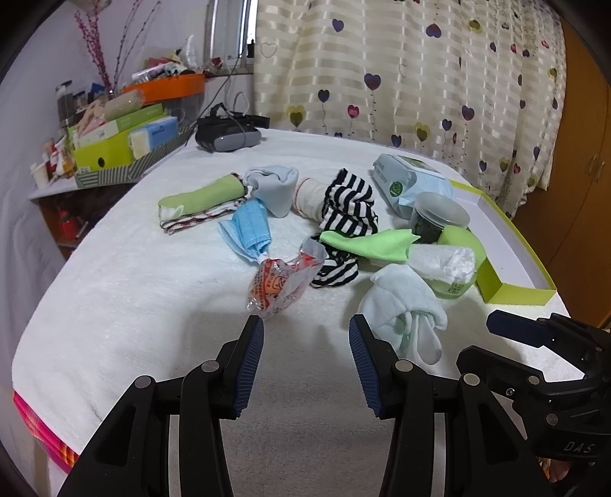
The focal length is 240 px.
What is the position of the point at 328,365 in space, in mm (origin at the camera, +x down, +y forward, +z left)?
(74, 154, -17)

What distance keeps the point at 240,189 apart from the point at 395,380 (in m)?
0.257

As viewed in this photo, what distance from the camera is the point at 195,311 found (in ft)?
0.571

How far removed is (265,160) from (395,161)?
0.237m

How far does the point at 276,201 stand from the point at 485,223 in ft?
1.241

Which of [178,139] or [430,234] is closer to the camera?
[430,234]

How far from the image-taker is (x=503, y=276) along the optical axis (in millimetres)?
236

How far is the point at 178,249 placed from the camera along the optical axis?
0.225 meters

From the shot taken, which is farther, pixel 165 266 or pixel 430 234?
pixel 430 234

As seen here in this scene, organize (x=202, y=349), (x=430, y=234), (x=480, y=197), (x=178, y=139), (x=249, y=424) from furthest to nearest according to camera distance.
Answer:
(x=178, y=139) > (x=480, y=197) > (x=430, y=234) > (x=202, y=349) > (x=249, y=424)

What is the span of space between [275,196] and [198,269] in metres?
0.107

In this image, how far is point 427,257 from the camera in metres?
0.166

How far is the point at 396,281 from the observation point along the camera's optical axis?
0.505 feet

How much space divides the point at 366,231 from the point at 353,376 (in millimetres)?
123

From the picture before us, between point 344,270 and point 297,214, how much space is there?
4.75 inches

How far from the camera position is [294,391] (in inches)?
5.43

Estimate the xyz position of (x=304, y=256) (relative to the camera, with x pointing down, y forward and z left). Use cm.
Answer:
(-0.3, 18.4, 0.1)

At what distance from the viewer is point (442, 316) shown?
0.462 ft

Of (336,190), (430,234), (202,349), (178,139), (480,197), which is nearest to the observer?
(202,349)

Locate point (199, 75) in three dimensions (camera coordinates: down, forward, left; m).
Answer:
(-0.624, 0.552, 0.358)

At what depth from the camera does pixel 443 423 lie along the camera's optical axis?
0.118m

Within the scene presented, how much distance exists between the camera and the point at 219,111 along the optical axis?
16.54 inches

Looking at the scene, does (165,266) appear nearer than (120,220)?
Yes
